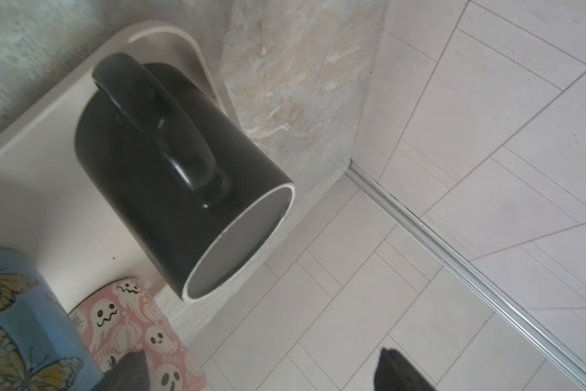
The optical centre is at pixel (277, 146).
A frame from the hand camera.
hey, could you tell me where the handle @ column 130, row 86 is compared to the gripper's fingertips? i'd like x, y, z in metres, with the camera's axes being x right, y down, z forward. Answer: (-0.047, -0.079, 0.030)
